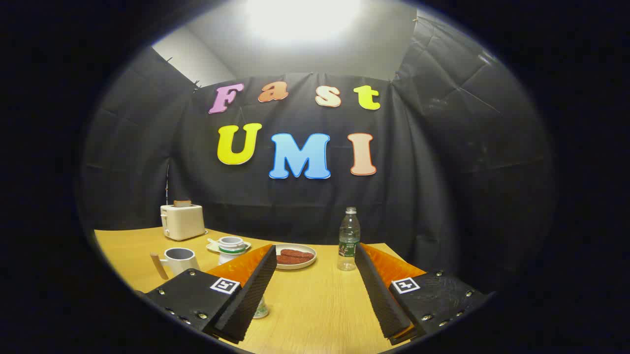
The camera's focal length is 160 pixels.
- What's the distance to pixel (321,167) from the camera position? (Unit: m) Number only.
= 0.903
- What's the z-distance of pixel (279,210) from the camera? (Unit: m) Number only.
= 0.893
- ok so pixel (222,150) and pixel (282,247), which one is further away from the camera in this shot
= pixel (222,150)
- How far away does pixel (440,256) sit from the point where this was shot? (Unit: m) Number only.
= 0.577
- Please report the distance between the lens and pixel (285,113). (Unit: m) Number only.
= 0.963
